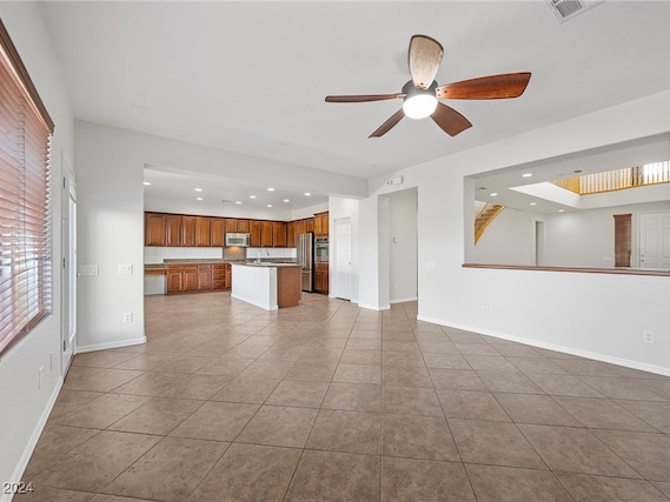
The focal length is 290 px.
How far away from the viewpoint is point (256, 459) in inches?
67.6

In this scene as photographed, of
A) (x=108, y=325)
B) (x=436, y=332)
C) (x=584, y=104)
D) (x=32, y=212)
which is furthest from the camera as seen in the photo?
(x=436, y=332)

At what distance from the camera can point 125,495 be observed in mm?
1482

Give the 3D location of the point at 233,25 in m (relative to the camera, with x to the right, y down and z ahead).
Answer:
(-0.70, -1.57, 2.06)

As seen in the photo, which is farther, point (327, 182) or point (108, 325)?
point (327, 182)

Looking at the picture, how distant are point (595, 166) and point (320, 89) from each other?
14.0 ft

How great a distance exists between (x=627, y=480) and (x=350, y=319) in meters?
3.93

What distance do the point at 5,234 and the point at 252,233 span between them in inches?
334

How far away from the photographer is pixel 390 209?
671 cm

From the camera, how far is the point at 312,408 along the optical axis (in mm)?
2256

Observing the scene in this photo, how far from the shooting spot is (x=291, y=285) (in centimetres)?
650

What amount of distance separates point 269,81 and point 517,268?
12.3ft

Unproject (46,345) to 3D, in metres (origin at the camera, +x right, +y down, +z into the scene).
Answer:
(-2.03, 0.67, 2.15)

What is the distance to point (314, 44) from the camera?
2.22 meters

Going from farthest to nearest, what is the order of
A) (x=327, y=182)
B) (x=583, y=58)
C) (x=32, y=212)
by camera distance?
(x=327, y=182) > (x=583, y=58) > (x=32, y=212)

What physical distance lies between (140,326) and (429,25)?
444cm

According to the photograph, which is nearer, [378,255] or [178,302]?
[378,255]

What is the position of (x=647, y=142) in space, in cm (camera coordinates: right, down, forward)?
(335, -116, 304)

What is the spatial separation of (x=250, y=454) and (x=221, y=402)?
721 mm

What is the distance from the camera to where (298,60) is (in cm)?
241

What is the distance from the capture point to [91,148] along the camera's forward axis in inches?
143

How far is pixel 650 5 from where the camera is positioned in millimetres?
1836

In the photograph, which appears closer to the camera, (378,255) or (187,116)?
(187,116)
